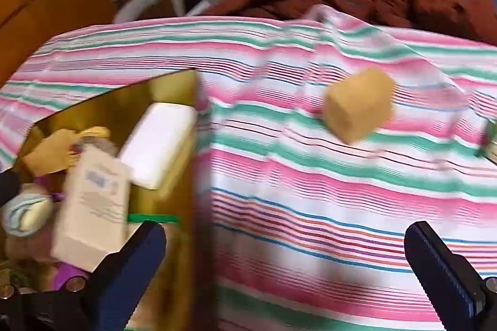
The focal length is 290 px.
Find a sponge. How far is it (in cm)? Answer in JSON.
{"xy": [356, 107], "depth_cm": 23.4}
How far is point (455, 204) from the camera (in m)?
0.21
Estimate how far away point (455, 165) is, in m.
0.24
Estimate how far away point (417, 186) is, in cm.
23.3
